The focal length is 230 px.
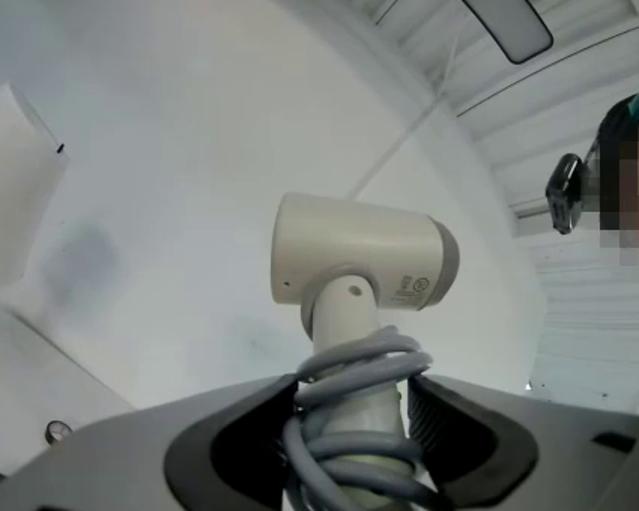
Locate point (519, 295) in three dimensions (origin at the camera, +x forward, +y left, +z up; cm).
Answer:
(116.3, -133.3, -26.1)

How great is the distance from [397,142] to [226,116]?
0.663 m

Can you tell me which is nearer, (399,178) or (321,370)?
(321,370)

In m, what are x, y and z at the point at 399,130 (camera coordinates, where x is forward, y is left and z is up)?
(0.894, -0.335, 0.561)

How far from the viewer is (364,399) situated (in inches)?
3.56

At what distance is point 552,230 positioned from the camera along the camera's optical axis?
1.033 metres

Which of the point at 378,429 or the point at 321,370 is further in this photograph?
the point at 321,370

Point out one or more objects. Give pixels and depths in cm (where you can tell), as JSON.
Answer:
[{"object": "grey cord", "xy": [360, 442]}, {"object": "hair dryer", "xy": [363, 259], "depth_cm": 12.5}]

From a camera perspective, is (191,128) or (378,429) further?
(191,128)

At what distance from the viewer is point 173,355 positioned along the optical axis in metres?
0.472

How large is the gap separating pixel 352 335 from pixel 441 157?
46.65 inches

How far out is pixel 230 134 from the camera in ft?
2.025

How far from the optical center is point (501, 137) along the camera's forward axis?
1.049 m

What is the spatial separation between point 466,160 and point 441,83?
499 millimetres

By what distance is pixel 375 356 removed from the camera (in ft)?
0.319

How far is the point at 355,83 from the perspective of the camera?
84.9 centimetres

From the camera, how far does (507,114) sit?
3.061 ft

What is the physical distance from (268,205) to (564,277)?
86.79 inches
